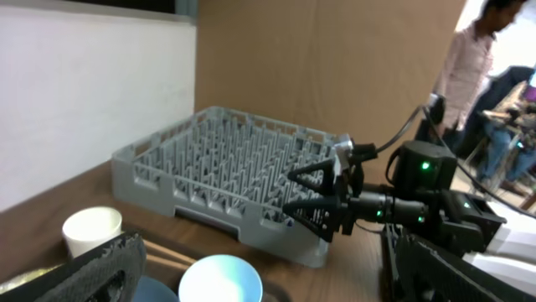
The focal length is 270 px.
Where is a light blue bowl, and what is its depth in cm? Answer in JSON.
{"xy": [220, 279], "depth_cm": 45.0}
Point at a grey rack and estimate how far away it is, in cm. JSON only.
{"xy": [205, 169], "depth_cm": 69.7}
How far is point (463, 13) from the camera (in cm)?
72.2
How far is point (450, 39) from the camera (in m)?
0.749
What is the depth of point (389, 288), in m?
0.487
